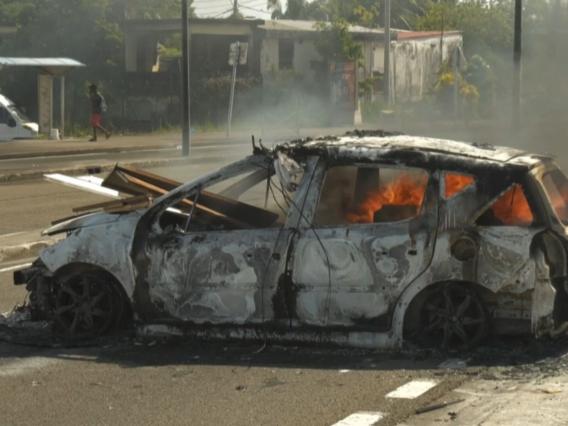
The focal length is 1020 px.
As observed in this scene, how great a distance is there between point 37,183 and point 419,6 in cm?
5881

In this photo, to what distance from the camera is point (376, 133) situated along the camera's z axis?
811 centimetres

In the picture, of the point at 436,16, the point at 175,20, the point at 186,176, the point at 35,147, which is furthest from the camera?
the point at 436,16

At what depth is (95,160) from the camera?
2673 centimetres

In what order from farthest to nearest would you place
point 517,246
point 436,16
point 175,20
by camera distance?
point 436,16 > point 175,20 > point 517,246

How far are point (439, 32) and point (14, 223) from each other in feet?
147

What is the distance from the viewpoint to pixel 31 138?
34414mm

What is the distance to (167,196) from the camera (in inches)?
300

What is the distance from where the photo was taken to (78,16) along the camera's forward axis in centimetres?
5127

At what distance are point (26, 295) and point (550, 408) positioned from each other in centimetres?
492

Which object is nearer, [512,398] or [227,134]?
[512,398]

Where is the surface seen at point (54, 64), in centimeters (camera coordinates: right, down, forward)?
(-739, -480, 3300)

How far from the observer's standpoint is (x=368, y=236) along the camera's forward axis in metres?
7.08

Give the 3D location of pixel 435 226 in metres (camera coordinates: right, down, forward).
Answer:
(1.04, 0.09, 7.00)

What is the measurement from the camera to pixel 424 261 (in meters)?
6.98

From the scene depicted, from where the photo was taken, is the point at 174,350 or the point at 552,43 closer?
the point at 174,350

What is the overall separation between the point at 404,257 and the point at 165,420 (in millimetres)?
2105

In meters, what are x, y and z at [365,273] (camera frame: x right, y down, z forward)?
(0.56, 0.41, 7.07)

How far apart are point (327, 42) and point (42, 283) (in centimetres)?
4192

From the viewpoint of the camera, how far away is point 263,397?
6231mm

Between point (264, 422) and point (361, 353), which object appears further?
point (361, 353)

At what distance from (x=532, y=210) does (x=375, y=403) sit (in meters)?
1.85

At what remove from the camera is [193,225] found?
7.77m
